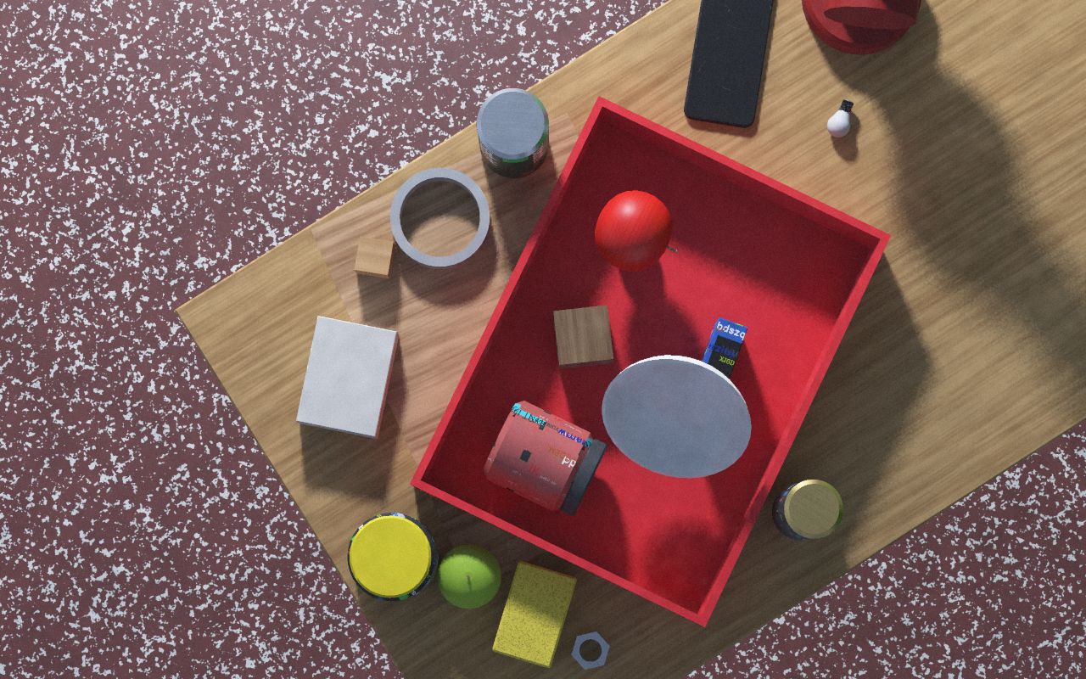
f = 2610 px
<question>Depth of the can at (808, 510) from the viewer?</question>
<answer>7.7 ft</answer>
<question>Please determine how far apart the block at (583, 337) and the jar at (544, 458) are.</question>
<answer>0.4 ft</answer>
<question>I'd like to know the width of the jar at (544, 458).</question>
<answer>0.3 ft</answer>
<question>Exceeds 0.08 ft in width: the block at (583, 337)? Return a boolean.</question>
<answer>true</answer>
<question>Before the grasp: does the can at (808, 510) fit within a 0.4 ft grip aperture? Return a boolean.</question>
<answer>true</answer>
